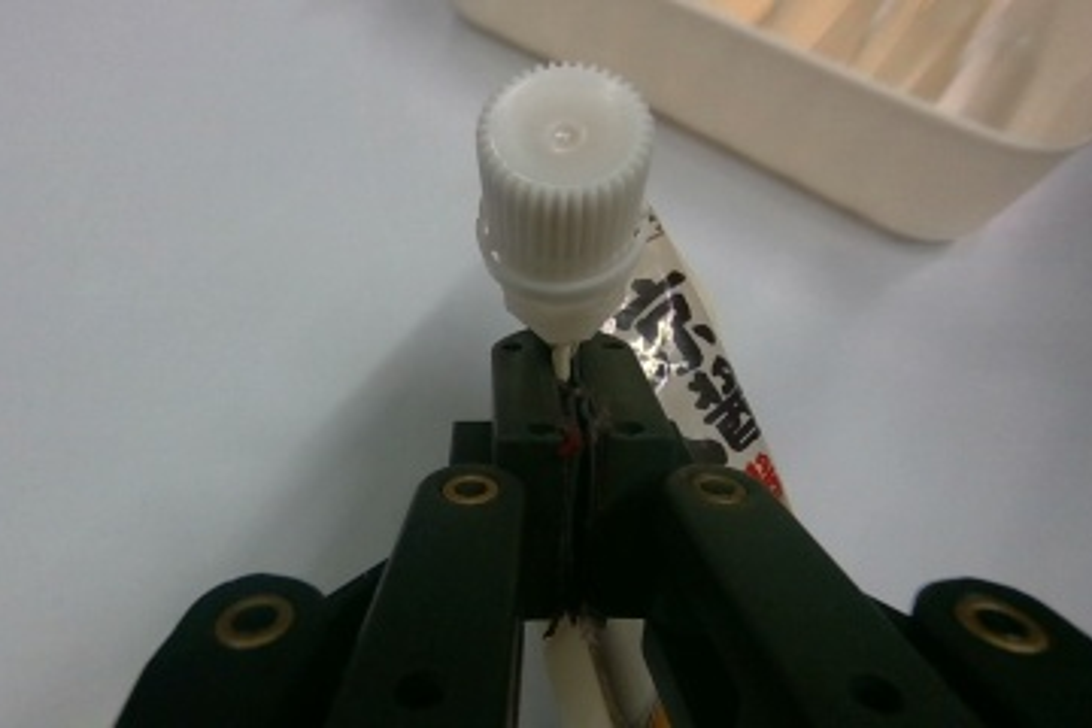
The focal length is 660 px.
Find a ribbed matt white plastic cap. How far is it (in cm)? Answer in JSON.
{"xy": [562, 128], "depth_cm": 8.0}
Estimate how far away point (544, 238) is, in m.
0.082
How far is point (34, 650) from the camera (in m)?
0.156
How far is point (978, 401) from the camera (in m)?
0.189
